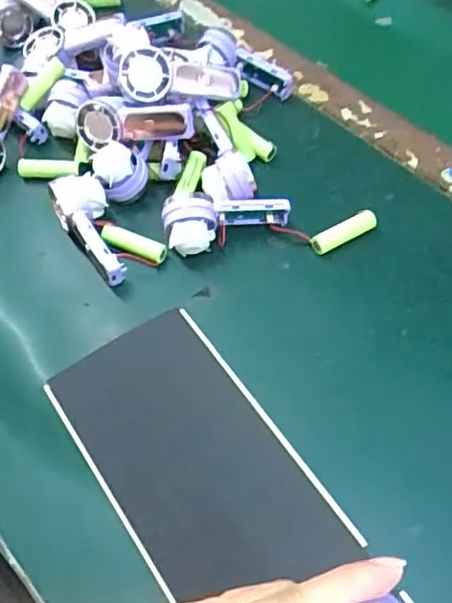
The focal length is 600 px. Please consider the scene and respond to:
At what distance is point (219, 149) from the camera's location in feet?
1.543

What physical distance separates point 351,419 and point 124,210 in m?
0.244

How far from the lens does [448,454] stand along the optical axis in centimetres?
36.5

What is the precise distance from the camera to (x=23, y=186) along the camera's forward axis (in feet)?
1.649

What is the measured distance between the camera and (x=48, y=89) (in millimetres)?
508

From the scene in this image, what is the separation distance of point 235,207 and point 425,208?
153 millimetres

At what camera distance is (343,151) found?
1.649ft

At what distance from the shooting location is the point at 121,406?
0.381m

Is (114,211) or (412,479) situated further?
(114,211)

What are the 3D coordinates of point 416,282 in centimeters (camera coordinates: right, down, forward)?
(13.6, -1.4, 43.4)

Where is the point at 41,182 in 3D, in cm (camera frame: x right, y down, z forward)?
(-15.5, -9.9, 49.9)

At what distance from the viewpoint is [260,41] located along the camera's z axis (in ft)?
1.908

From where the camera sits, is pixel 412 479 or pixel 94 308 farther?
pixel 94 308

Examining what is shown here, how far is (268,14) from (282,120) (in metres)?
0.442

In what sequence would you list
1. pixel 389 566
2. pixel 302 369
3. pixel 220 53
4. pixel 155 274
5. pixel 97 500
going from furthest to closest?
pixel 220 53 > pixel 155 274 > pixel 302 369 > pixel 97 500 > pixel 389 566

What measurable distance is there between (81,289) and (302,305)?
0.160m

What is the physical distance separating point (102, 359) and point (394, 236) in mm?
234

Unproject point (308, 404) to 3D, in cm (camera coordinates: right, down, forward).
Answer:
(5.4, 6.7, 38.9)

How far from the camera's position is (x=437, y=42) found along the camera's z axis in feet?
2.296

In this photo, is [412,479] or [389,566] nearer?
[389,566]

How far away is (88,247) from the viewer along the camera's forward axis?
0.439 m

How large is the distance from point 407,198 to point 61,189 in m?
0.270

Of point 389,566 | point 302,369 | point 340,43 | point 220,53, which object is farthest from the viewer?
point 340,43
